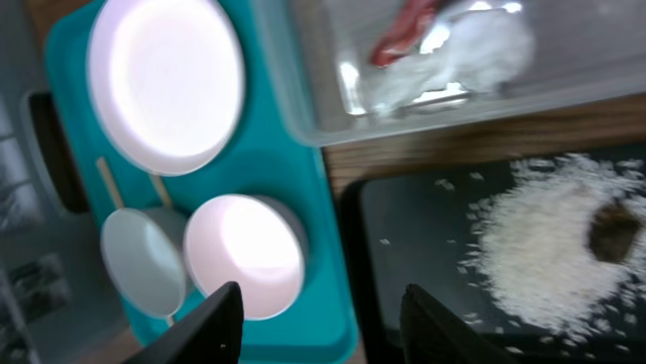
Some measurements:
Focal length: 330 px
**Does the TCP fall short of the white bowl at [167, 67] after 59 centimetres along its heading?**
No

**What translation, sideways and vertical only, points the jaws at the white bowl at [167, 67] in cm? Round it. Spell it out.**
Left by sixteen centimetres / up by four centimetres

